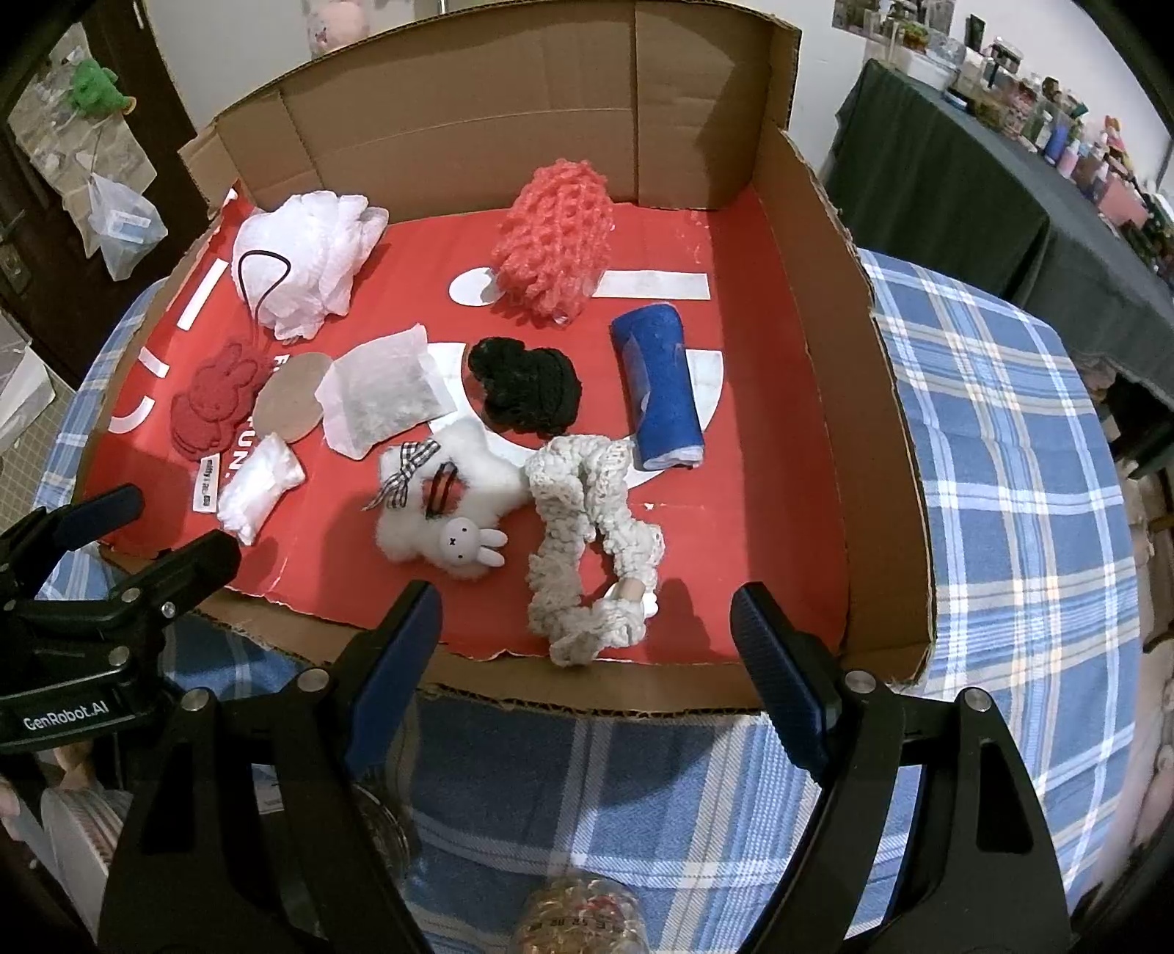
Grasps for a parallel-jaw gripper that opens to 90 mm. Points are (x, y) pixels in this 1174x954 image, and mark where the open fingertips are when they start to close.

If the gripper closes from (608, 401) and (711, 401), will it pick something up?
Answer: Yes

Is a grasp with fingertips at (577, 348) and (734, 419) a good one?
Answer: No

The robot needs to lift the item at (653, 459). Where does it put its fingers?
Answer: [[601, 390], [712, 382]]

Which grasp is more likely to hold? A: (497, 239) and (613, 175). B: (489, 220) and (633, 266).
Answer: B

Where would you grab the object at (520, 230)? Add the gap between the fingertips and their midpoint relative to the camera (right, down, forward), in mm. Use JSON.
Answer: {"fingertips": [[488, 288], [618, 205]], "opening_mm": 85, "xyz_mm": [-12, -106, 194]}

